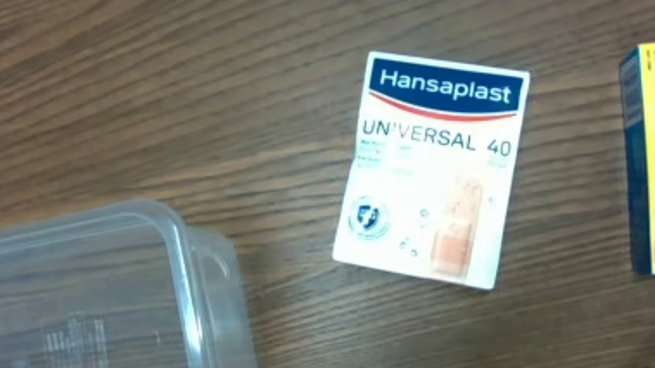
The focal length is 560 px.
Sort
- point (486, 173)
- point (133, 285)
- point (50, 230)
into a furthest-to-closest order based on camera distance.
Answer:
point (133, 285) > point (486, 173) > point (50, 230)

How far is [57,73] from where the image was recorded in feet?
1.16

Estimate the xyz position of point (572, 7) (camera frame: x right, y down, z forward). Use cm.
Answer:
(13.2, -9.4, 30.7)

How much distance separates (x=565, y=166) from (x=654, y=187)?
0.148 ft

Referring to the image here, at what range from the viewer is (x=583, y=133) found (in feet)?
0.98

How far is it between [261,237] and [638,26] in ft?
0.76

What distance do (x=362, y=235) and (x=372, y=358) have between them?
78 mm

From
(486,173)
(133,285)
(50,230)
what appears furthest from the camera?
(133,285)

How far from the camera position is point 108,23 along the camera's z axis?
0.35 m

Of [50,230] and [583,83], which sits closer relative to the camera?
[50,230]

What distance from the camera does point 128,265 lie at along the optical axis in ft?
1.08

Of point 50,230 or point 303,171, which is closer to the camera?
point 50,230

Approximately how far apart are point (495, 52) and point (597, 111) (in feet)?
0.20

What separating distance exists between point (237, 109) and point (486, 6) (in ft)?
0.50

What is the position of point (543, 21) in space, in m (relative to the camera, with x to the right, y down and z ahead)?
(0.117, -0.087, 0.308)

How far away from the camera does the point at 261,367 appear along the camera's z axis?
0.31 meters

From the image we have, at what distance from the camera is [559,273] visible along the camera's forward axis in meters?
0.29

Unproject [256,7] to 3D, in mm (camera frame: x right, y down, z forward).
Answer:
(-42, -103, 337)

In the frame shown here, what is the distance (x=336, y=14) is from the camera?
1.078ft

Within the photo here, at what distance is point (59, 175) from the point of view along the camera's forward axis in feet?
1.14

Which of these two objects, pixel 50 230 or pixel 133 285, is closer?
pixel 50 230

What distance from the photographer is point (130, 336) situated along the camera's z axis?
324mm

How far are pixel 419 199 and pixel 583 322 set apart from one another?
11.2cm
